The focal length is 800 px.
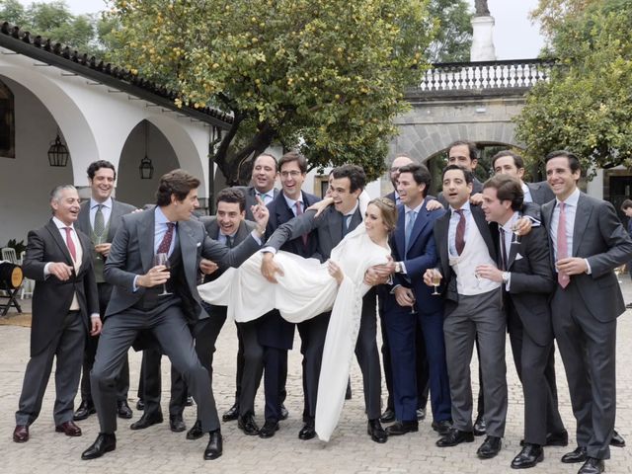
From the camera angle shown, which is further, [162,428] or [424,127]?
[424,127]

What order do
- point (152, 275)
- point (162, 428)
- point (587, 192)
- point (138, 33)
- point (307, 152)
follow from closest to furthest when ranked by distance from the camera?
point (152, 275) < point (162, 428) < point (138, 33) < point (307, 152) < point (587, 192)

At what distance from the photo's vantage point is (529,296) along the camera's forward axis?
18.4ft

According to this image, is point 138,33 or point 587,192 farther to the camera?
point 587,192

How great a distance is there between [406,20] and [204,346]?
18703 millimetres

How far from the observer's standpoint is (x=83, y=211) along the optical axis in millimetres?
7062

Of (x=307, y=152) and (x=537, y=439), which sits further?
(x=307, y=152)

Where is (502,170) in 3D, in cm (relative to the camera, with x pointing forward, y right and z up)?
(687, 160, 57)

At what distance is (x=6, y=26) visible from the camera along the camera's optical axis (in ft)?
34.1

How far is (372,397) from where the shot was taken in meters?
6.20

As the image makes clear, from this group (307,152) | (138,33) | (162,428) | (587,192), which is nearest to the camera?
(162,428)

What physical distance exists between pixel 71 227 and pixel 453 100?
21.9m

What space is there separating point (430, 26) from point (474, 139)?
13.9 ft

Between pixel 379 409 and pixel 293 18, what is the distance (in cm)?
964

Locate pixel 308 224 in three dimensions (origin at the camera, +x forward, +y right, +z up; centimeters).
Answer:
(636, -6, 10)

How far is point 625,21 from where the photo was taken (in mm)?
24172

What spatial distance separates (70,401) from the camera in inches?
253

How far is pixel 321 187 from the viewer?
2952 cm

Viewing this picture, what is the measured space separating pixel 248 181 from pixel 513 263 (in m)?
11.2

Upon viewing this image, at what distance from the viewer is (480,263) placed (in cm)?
590

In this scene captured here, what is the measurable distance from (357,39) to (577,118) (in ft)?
29.6

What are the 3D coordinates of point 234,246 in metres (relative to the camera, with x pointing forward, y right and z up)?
(6.61, -0.68, -0.08)

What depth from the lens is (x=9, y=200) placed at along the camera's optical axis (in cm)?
1662
